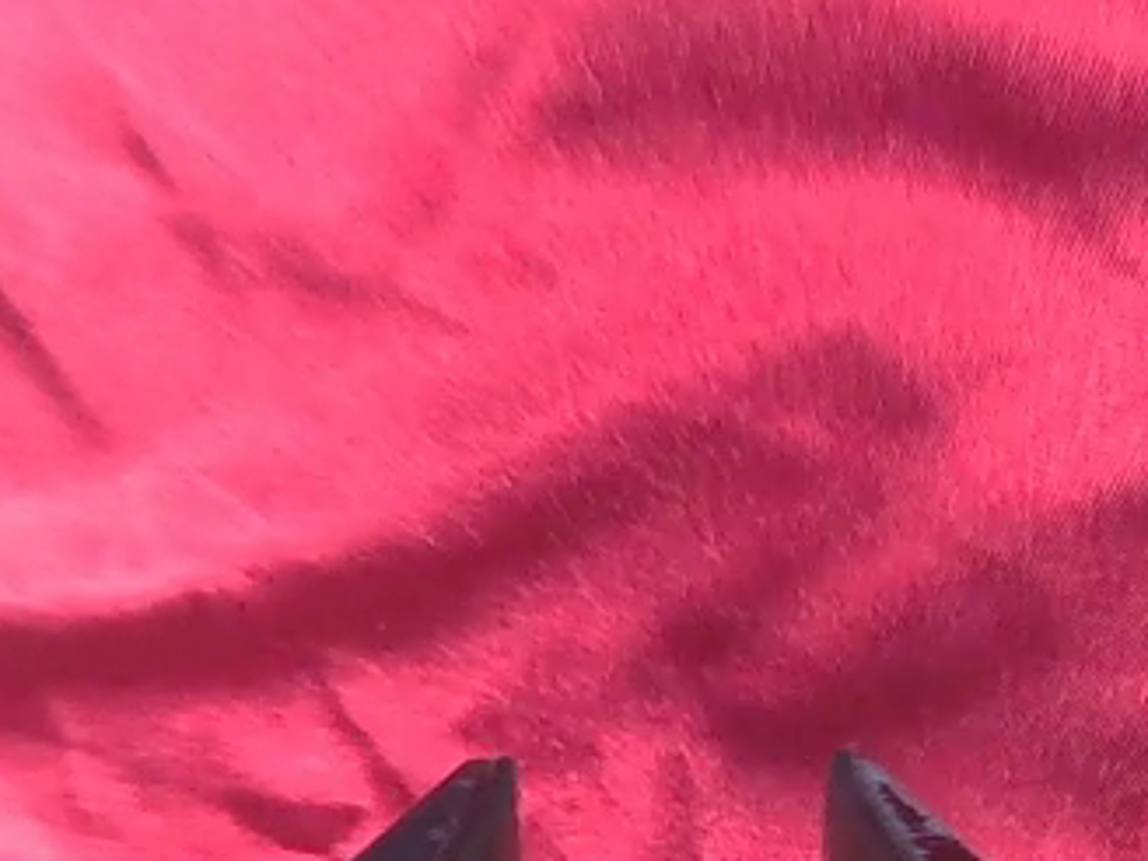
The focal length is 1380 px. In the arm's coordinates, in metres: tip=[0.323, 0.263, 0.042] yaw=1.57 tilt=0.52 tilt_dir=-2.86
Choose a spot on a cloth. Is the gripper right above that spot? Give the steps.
Cloth: at (243, 295)
Spot straight below the gripper: (700, 692)
Error right in the image ≈ -0.054 m
Error up in the image ≈ 0.049 m
Image right, in the arm's axes = (cos(yaw), sin(yaw)) = (cos(1.57), sin(1.57)) = (0.001, 1.000)
Image up, in the arm's axes = (-sin(yaw), cos(yaw)) = (-1.000, 0.001)
Move = error right × image right + error up × image up = -0.054 × (0.001, 1.000) + 0.049 × (-1.000, 0.001) = (-0.049, -0.054) m
Target = tip + move = (0.323, 0.263) + (-0.049, -0.054) = (0.274, 0.209) m
Length of the move = √((-0.049)² + (-0.054)²) = 0.073 m
Lined up (within 0.02 m)? 0.073 ≥ 0.02, so no
